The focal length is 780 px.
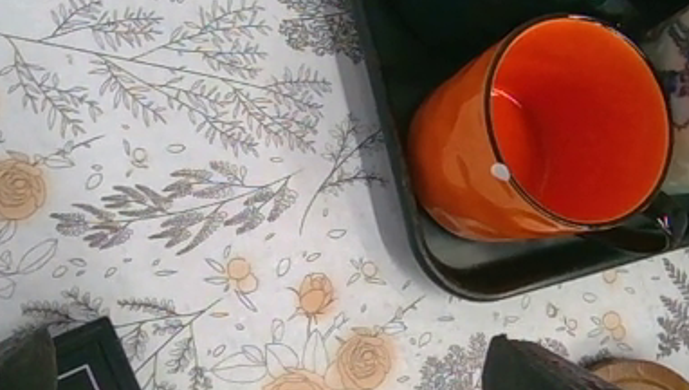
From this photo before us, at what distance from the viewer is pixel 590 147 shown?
37.0 cm

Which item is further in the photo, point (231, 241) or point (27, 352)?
point (231, 241)

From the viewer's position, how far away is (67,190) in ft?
1.082

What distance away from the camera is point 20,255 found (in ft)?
1.045

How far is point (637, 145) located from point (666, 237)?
42mm

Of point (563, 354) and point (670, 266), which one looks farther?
point (670, 266)

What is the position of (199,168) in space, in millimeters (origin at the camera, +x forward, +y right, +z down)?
(352, -67, -12)

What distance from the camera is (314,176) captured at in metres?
0.371

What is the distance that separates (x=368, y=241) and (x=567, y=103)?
0.369 feet

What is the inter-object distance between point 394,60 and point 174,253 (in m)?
0.145

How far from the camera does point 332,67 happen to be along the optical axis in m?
0.383

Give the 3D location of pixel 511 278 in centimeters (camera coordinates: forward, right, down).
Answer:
(38.4, 8.0, 4.2)

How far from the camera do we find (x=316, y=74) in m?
0.379

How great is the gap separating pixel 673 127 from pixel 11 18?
0.945 feet

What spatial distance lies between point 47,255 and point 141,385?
2.73 inches

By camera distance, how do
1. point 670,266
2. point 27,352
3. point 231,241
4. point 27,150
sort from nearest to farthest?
point 27,352 → point 27,150 → point 231,241 → point 670,266

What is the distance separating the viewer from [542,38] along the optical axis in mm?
335

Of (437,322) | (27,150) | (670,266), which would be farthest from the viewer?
(670,266)

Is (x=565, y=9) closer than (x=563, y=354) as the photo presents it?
Yes

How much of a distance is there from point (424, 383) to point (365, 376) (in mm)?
31

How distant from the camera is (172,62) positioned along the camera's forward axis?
35.5cm

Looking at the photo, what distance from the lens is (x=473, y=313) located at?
0.389 m

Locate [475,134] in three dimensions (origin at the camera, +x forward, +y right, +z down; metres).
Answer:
(0.317, 0.051, -0.023)
